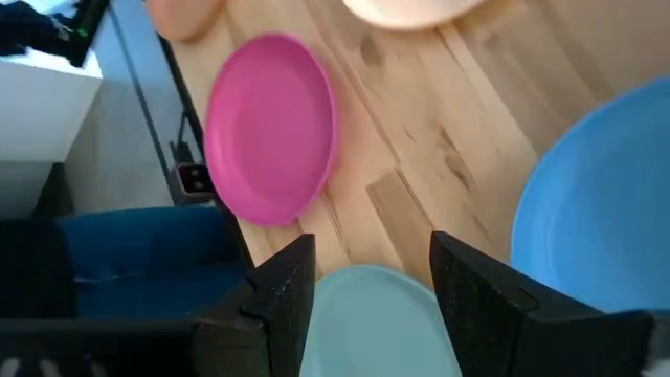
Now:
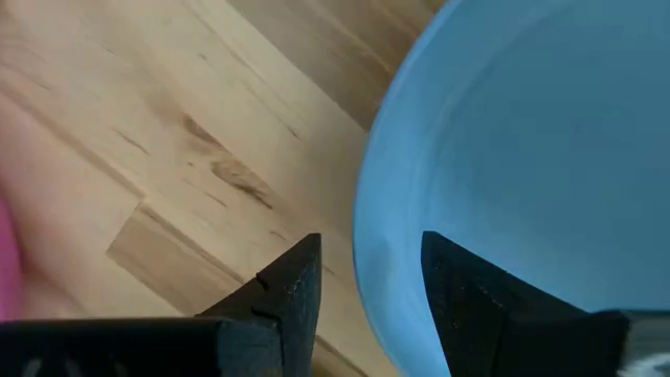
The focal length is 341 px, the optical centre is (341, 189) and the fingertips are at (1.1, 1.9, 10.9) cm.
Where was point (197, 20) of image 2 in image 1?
[469, 84]
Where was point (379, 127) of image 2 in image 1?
[547, 156]
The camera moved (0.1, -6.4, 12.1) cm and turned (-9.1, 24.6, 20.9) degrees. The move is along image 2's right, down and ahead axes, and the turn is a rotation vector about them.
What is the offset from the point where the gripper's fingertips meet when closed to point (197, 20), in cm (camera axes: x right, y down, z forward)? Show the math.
Same point in image 1: (469, 84)
Lens distortion: small
With the camera's turn undone = (469, 84) rotated by (9.1, -24.6, -20.9) degrees = (267, 13)
Disparity in x = 267 - 197 = 70 px
Pixels from centre = 267 - 341 = -74 px
Depth = (focal length * move right - pixels from centre * move ahead) / disparity = (341 * 0.1 - (-74) * 12.1) / 70 = (34.1 - (-895.4)) / 70 = 929.5 / 70 = 13.3 cm
Right of the camera = (x - centre x) * depth / focal length = (197 - 341) * 13.3 / 341 = -5.6 cm
Down from the camera = (y - centre y) * depth / focal length = (20 - 189) * 13.3 / 341 = -6.6 cm
From the fingertips = (right, down, depth) - fingertips = (-5.6, -6.6, 13.3) - (1.1, 1.9, 10.9) = (-6.7, -8.5, 2.4) cm
Between the fingers? no
